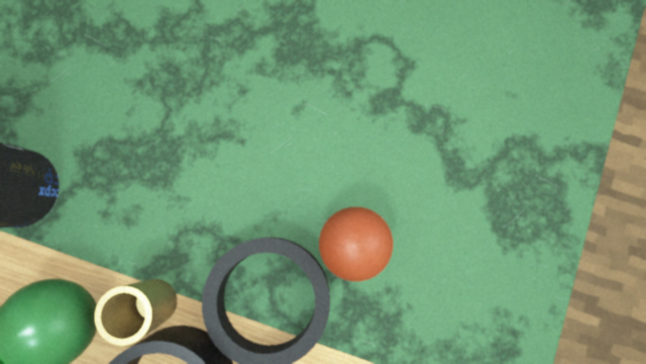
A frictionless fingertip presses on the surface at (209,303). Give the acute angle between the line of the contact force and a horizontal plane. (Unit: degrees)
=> Around 90°
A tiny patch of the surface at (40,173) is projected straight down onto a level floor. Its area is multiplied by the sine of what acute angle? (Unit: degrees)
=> Around 0°
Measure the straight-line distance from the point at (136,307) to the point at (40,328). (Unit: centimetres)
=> Around 7.1 cm
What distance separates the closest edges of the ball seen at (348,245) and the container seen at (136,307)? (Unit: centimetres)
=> Around 12.3 cm
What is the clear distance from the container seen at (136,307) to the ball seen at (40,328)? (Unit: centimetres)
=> Around 1.4 cm
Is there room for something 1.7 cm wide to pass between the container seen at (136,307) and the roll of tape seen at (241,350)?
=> Yes
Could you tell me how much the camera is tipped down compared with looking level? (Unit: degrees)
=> Around 84°
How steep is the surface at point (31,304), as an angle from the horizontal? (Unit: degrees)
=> Around 37°
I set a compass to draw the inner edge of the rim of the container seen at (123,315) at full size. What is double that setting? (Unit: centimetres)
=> Around 3.2 cm
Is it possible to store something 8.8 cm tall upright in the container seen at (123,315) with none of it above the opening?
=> No
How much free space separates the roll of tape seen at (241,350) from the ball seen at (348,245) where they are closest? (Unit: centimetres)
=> Around 0.5 cm
